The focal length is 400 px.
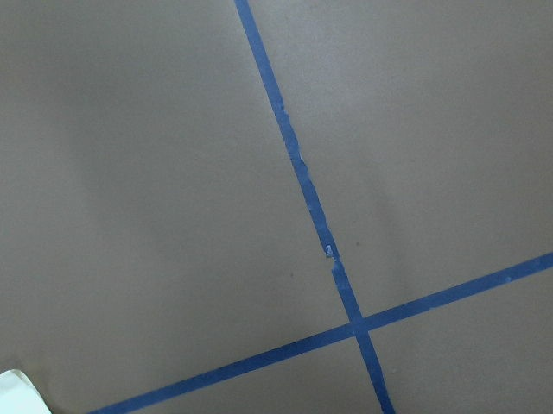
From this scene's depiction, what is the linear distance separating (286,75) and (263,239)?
0.429 ft

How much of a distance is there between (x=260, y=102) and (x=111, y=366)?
0.238 metres

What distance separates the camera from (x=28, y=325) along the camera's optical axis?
0.321 m

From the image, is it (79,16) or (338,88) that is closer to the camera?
(338,88)

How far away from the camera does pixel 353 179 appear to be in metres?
0.304

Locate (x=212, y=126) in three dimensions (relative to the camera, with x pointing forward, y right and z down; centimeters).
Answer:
(31.9, -5.2, -6.3)

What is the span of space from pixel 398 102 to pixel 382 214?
87 mm

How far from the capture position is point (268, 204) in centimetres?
30.9

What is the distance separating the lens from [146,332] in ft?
1.018

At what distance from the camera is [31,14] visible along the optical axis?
344mm

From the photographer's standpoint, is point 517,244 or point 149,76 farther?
point 149,76

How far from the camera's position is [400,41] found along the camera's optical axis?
309 millimetres

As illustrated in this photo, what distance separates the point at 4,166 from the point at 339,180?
10.94 inches

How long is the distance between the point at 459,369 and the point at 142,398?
0.237 m

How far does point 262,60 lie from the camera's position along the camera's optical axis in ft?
1.047

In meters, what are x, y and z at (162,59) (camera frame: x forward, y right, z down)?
(0.328, -0.095, -0.120)

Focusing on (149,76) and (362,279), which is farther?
(149,76)

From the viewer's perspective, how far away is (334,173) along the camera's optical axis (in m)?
0.306

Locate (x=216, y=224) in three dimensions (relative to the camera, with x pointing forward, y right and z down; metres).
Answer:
(0.312, -0.048, 0.015)

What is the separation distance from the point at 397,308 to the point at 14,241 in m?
0.310

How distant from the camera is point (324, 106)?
0.311 meters
